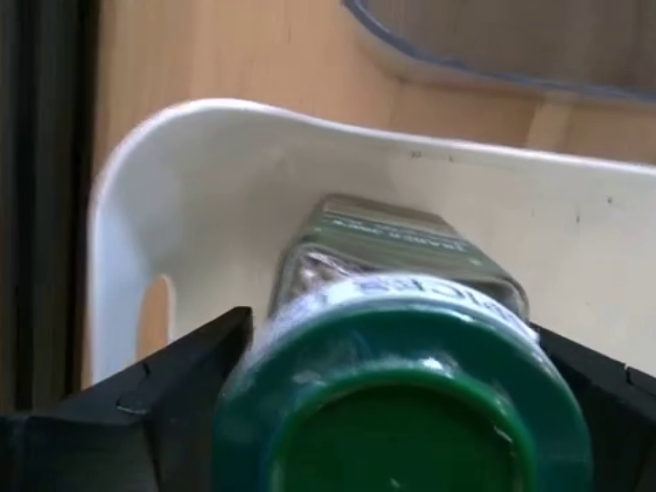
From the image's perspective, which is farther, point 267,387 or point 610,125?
point 610,125

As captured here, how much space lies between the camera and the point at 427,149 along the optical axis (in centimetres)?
14.4

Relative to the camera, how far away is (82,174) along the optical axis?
152 millimetres

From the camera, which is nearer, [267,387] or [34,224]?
[267,387]

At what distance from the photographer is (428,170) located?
0.15 m

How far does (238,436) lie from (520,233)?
12.4cm

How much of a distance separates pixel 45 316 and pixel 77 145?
63 mm

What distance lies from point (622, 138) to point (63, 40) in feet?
0.60

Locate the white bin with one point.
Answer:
(159, 205)

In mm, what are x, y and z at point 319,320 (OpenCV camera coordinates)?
(-1, 10, 60)

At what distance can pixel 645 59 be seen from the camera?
14.0 centimetres

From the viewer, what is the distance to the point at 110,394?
0.06 metres

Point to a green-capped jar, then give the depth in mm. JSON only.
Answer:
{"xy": [402, 398], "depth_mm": 57}

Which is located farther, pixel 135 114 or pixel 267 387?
pixel 135 114

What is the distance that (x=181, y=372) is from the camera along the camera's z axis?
7.1cm

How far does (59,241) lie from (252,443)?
128 millimetres

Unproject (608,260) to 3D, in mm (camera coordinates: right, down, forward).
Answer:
(98, 5, 153)

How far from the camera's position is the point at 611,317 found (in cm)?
15.9

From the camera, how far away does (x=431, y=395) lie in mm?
57
